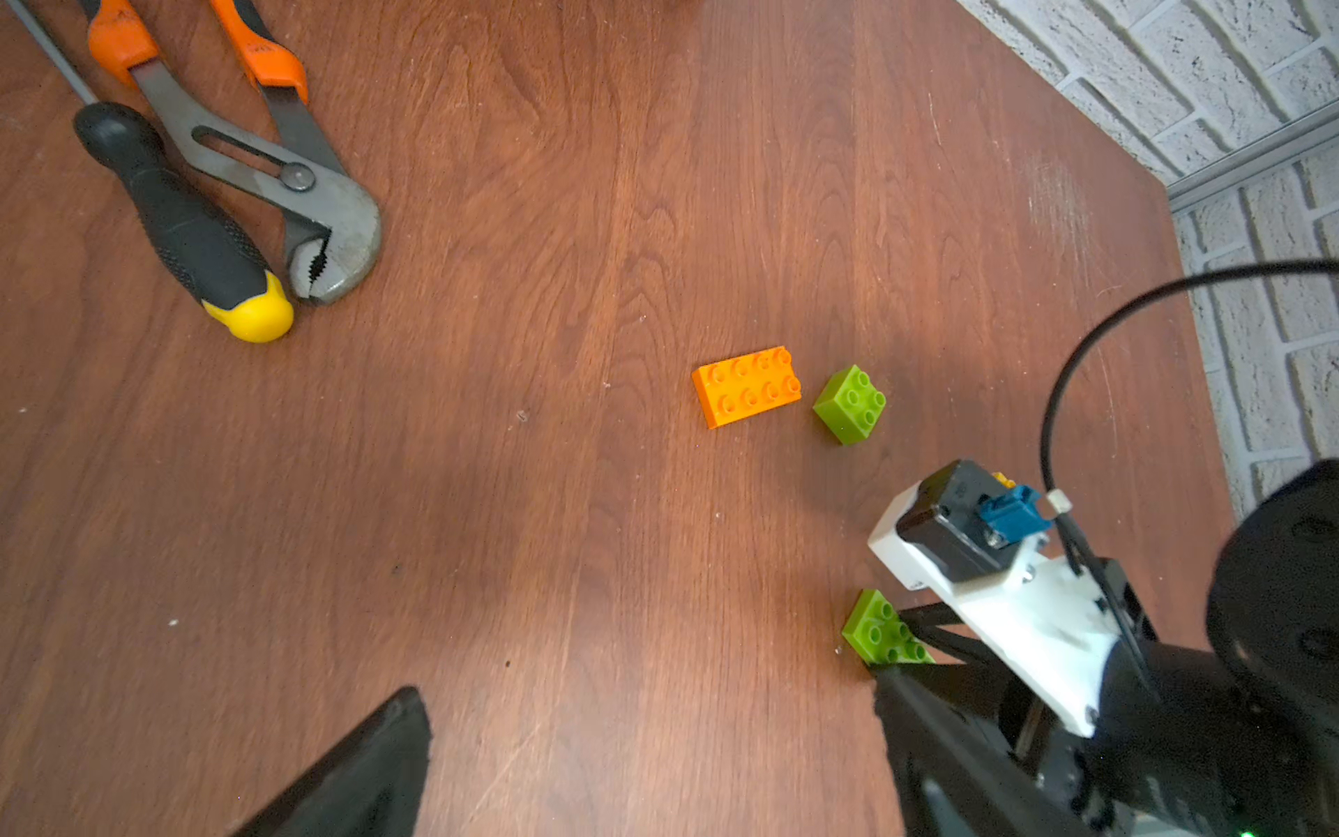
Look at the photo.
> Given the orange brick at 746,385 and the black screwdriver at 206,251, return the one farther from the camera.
orange brick
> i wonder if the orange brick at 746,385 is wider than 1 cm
Yes.
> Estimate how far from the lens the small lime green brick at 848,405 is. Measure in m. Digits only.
0.285
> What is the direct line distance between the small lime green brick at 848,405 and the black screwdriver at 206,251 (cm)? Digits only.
30.1
